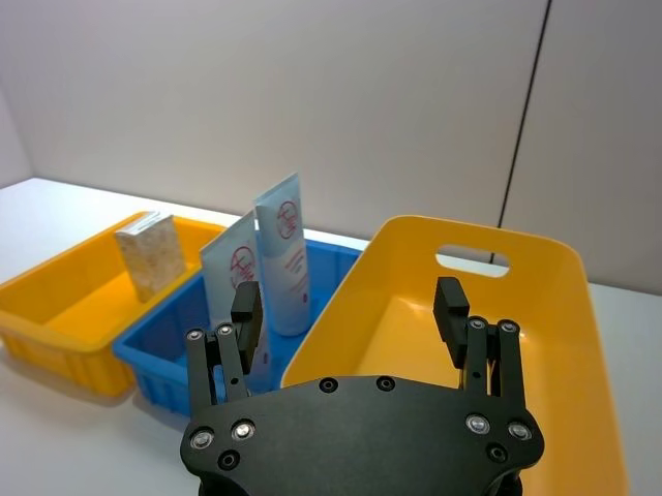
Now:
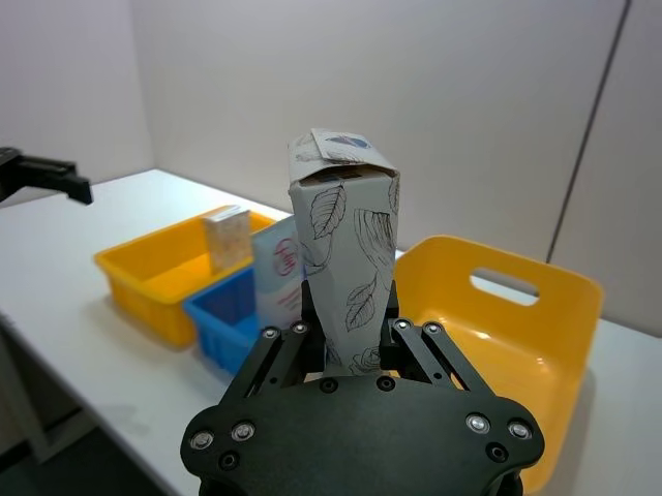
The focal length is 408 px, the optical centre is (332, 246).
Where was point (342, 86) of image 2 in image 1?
[259, 59]
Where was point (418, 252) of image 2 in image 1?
[381, 238]
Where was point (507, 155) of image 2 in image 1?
[450, 122]
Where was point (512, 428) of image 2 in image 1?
on the gripper
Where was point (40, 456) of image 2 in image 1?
out of view
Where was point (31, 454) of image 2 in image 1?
out of view
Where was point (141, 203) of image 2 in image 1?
[23, 222]
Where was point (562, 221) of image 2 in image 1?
[510, 185]
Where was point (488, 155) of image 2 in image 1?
[431, 124]
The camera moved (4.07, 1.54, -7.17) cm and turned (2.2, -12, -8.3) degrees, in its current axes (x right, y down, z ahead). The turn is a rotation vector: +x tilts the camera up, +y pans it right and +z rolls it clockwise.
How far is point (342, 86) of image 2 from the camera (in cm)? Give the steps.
Match in image 1: (259, 59)
Lens distortion: small
Without the rotation = (259, 59) rotated by (-2.2, 12, 8.3) degrees = (371, 77)
Parallax in x = 371 - 342 = 29 px
Pixels from centre = 371 - 332 = 39 px
Depth = (focal length * move right - pixels from centre * move ahead) / parallax = (408 * 4.07 - 39 * (-7.17)) / 29 = (1660.56 - (-279.63)) / 29 = 1940.19 / 29 = 66.9 cm
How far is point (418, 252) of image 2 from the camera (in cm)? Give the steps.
Match in image 1: (381, 238)
Lens distortion: small
Without the rotation = (381, 238) rotated by (-2.2, 12, 8.3) degrees = (471, 268)
Parallax in x = 471 - 418 = 53 px
Pixels from centre = 471 - 332 = 139 px
Depth = (focal length * move right - pixels from centre * move ahead) / parallax = (408 * 4.07 - 139 * (-7.17)) / 53 = (1660.56 - (-996.63)) / 53 = 2657.19 / 53 = 50.1 cm
